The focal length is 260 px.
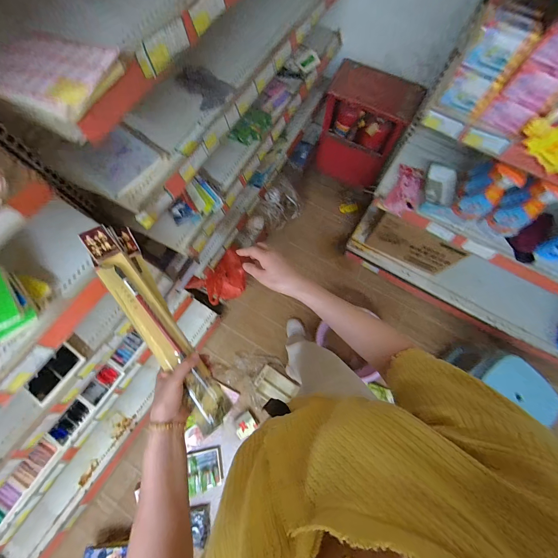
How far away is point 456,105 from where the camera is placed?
0.676 m

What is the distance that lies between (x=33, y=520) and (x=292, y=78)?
2005 millimetres

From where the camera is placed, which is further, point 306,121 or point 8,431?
point 306,121

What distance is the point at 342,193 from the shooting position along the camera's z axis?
1.594 metres

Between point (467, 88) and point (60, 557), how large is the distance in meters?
2.164

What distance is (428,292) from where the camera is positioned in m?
1.393

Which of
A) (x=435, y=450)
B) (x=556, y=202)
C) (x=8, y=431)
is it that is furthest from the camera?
(x=556, y=202)

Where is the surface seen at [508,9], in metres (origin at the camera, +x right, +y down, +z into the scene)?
(0.449, -0.527, 0.515)

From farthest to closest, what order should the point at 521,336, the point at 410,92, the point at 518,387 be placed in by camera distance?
the point at 521,336 → the point at 410,92 → the point at 518,387

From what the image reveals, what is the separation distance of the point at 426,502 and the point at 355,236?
1339 mm

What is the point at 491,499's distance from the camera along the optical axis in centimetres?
17.8

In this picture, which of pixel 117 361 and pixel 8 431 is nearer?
pixel 8 431

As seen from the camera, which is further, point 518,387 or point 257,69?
point 518,387

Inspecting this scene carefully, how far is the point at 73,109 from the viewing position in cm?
34.5

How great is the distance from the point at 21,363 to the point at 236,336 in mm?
961

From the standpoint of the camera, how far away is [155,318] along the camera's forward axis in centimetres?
43.2

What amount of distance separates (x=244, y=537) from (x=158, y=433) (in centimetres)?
20.4

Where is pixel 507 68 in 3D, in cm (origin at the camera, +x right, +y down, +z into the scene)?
(49.7, -45.8, 57.4)

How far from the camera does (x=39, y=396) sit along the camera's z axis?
66.6 cm

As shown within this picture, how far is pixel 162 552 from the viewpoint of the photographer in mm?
324

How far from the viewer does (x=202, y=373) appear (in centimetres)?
43.2

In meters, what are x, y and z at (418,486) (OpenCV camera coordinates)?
(0.107, 0.160, 0.203)

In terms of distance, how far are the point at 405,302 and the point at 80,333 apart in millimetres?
1437
